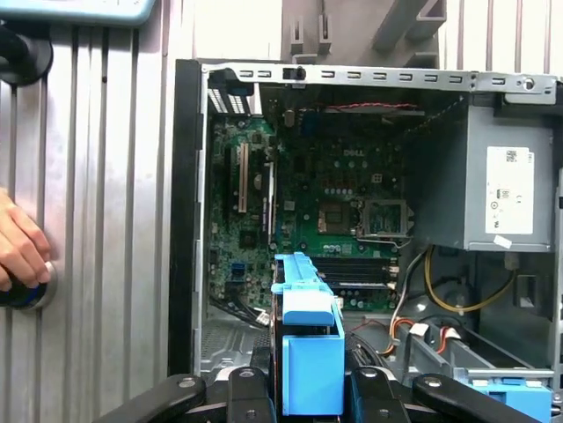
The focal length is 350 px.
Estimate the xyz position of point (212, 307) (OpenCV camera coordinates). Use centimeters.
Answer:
(-8.7, 12.0, 45.4)

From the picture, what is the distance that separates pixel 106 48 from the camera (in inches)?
18.41

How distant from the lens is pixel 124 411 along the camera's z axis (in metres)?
0.09

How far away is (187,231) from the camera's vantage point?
0.954ft

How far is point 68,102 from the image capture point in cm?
46.4

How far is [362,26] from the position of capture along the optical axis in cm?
46.0

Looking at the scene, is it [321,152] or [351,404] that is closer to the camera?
[351,404]

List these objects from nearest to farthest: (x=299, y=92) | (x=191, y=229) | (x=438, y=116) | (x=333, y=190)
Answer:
1. (x=191, y=229)
2. (x=299, y=92)
3. (x=438, y=116)
4. (x=333, y=190)

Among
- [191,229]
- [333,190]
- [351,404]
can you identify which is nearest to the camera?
[351,404]

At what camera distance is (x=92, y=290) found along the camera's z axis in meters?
0.47

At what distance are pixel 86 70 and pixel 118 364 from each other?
396mm

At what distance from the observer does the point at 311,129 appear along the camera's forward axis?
432 mm

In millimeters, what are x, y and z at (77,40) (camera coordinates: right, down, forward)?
(-272, -235, 466)

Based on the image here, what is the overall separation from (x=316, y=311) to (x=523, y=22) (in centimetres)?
56.4

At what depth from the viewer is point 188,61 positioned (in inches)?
11.36

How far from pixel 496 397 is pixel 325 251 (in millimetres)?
227

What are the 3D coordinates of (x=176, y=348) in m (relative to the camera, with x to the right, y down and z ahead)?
(-0.086, 0.111, 0.291)

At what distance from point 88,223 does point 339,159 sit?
34.4 cm

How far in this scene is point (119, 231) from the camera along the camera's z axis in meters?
0.46

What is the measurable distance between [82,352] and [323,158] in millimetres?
412

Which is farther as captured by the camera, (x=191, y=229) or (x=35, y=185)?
(x=35, y=185)

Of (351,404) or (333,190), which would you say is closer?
(351,404)

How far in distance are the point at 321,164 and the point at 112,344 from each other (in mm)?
367
